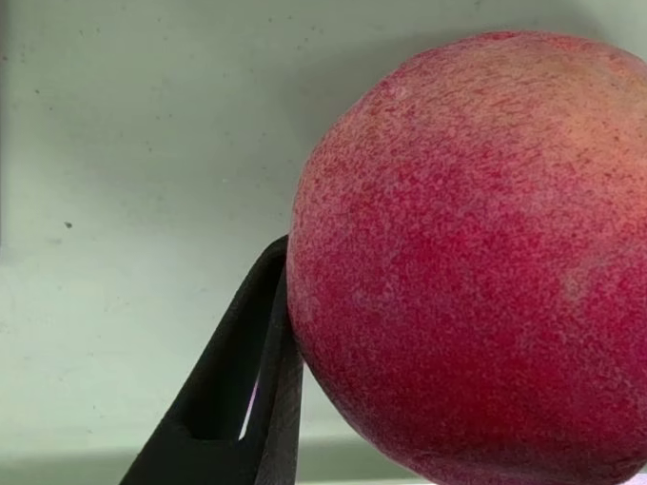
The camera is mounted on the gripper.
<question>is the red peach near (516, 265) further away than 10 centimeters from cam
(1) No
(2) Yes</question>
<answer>1</answer>
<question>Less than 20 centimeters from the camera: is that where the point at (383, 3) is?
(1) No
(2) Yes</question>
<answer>2</answer>
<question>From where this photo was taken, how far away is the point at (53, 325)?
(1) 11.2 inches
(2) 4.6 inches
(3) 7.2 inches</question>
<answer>3</answer>
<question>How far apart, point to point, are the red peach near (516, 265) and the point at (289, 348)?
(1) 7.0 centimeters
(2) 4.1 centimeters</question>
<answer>2</answer>
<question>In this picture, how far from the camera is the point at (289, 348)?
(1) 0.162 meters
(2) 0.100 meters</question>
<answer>2</answer>
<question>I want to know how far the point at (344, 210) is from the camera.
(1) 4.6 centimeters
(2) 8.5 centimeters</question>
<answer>2</answer>
